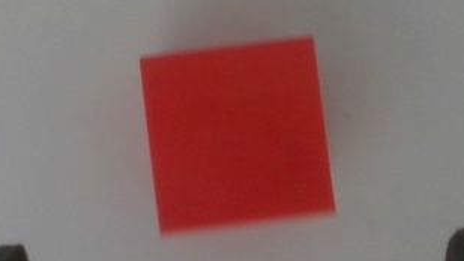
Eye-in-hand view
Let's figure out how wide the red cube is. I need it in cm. 4.9 centimetres
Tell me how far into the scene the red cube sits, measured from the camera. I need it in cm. Maybe 19.2 centimetres.
